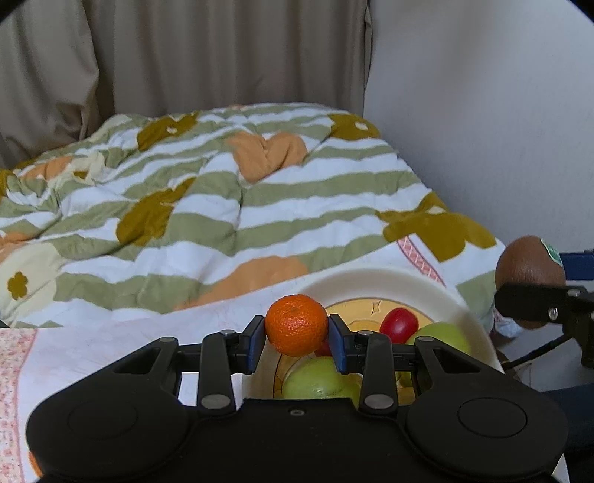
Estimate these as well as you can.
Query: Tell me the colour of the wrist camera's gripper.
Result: The gripper is mostly black, with dark blue tips.
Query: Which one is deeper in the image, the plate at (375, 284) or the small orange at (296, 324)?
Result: It would be the plate.
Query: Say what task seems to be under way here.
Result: moving fruit to or from a dish
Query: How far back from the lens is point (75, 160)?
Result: It's about 65.6 cm away.
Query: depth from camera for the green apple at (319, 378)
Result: About 15.2 cm from the camera.
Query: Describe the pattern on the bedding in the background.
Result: wavy stripes with flower shapes
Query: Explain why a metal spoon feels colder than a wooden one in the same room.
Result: Metal conducts heat away from your hand faster than wood does.
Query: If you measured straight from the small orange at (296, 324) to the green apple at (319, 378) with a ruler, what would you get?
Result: It comes to 4.3 cm.
